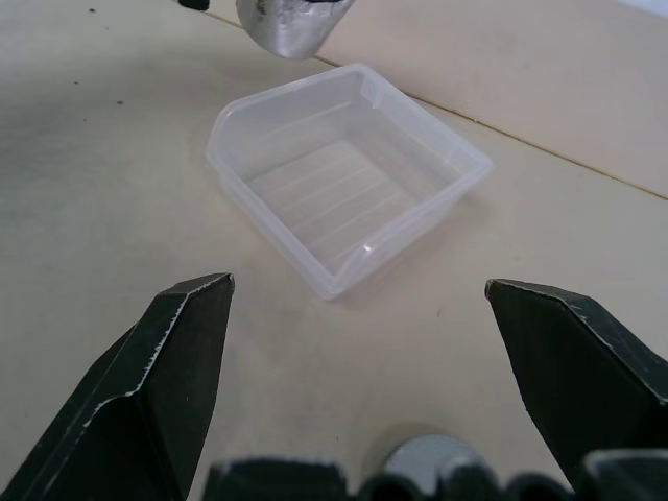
Prompt: depth of point (134, 347)
Use mm.
Response: Approx. 63 millimetres.

Prompt: At what distance from the camera does point (161, 434) appear? Use mm.
Response: Approx. 61 millimetres.

Prompt: Give me the depth of point (199, 399). Use mm.
Response: Approx. 77 millimetres.

Prompt: Camera distance of point (194, 418)? Use mm.
Response: Approx. 74 millimetres.

